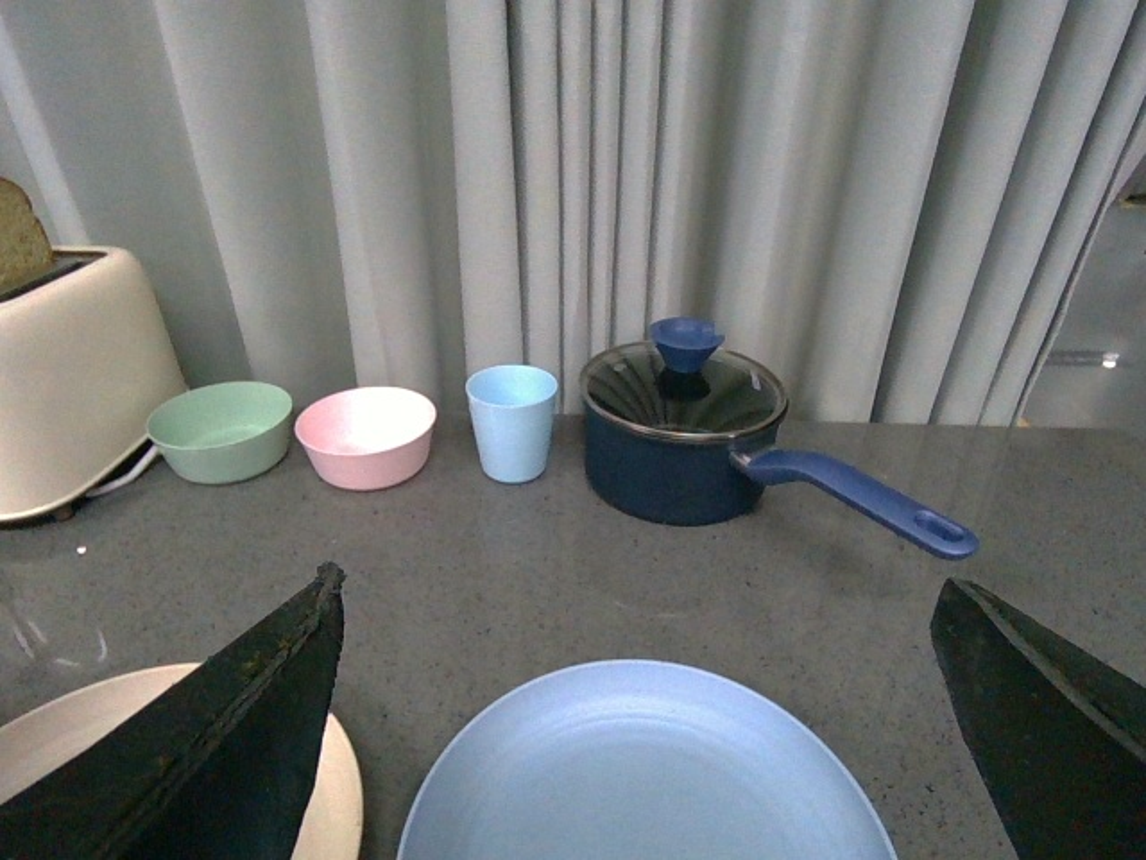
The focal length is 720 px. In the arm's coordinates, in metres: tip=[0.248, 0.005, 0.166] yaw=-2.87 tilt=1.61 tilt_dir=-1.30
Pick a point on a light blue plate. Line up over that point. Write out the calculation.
Light blue plate: at (643, 771)
Where the gripper would land: below the image
Error right in the image ~ 0.024 m
Error up in the image ~ 0.168 m
Image right, in the arm's axes = (cos(yaw), sin(yaw)) = (cos(-2.87), sin(-2.87)) = (-0.963, -0.268)
Image up, in the arm's axes = (-sin(yaw), cos(yaw)) = (0.268, -0.963)
Move = error right * image right + error up * image up = 0.024 * (-0.963, -0.268) + 0.168 * (0.268, -0.963) = (0.022, -0.168) m
Target = tip + move = (0.248, 0.005) + (0.022, -0.168) = (0.270, -0.163) m
Length of the move = sqrt(0.022**2 + (-0.168)**2) = 0.169 m
Lined up before moving (within 0.02 m)? 0.169 >= 0.02, so no
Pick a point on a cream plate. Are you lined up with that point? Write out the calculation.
Cream plate: at (76, 721)
Where the gripper would land: below the image
Error right in the image ~ -0.273 m
Error up in the image ~ 0.179 m
Image right, in the arm's axes = (cos(yaw), sin(yaw)) = (cos(-2.87), sin(-2.87)) = (-0.963, -0.268)
Image up, in the arm's axes = (-sin(yaw), cos(yaw)) = (0.268, -0.963)
Move = error right * image right + error up * image up = -0.273 * (-0.963, -0.268) + 0.179 * (0.268, -0.963) = (0.311, -0.099) m
Target = tip + move = (0.248, 0.005) + (0.311, -0.099) = (0.559, -0.094) m
Length of the move = sqrt(0.311**2 + (-0.099)**2) = 0.326 m
Lined up (within 0.02 m)? 0.326 >= 0.02, so no
